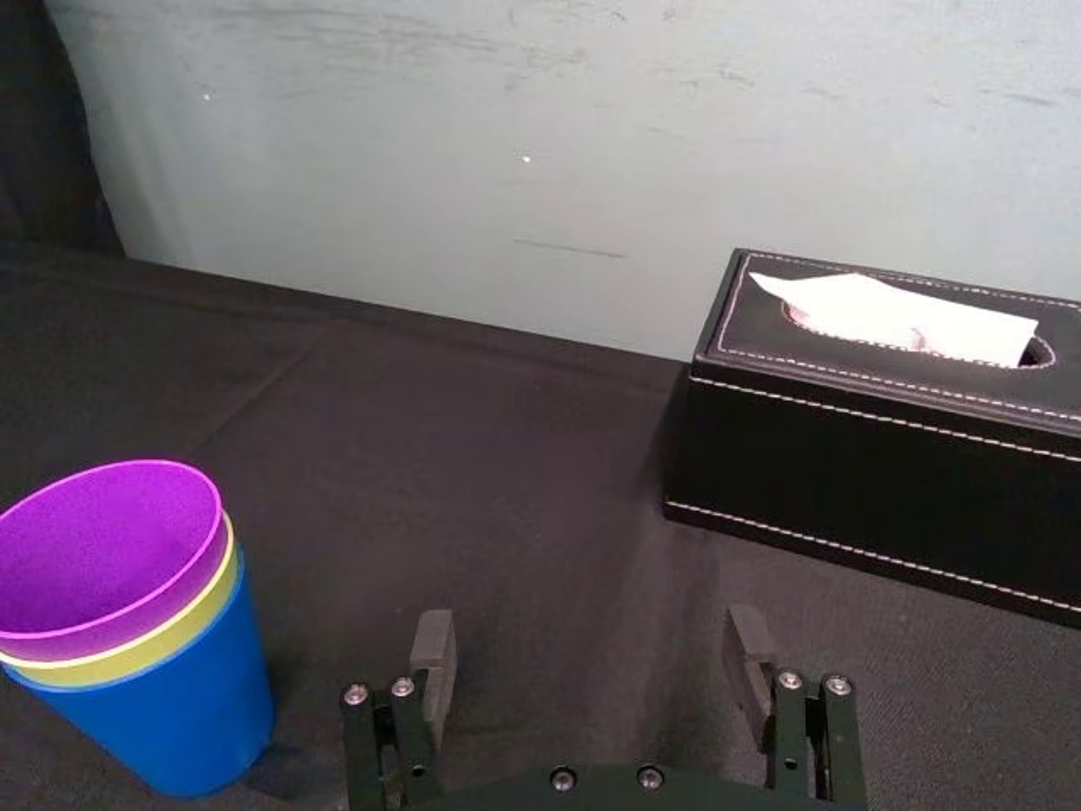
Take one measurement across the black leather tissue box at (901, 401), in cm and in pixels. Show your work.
True size ≈ 14.5 cm
Edge pixels: (869, 570), (926, 278)
Apparent size = √((926 − 869)² + (570 − 278)²) = 298 px
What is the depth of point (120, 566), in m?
0.215
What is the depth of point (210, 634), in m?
0.182
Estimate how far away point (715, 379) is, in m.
0.279
